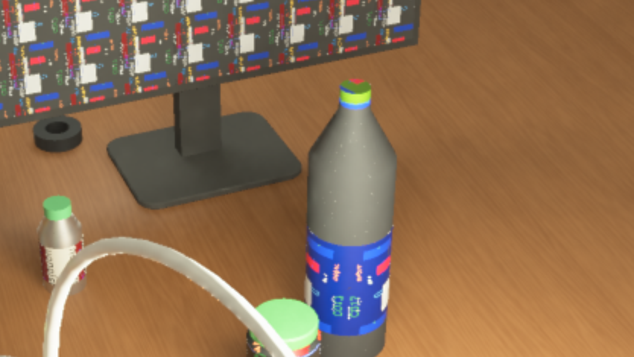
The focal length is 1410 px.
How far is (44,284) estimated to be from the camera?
1.574m

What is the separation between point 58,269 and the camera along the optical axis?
154.9cm

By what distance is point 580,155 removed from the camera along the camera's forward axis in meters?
1.844

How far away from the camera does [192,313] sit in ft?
5.078

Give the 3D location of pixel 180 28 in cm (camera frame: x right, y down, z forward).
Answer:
(-16.4, -18.0, 169.4)

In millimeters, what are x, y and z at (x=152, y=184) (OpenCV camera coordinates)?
(-204, 8, 1747)

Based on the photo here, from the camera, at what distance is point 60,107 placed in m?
1.679

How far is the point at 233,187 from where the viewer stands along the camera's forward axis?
1.748 meters

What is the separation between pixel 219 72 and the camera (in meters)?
1.749

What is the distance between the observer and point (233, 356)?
148.8 centimetres

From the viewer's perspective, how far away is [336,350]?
57.87 inches
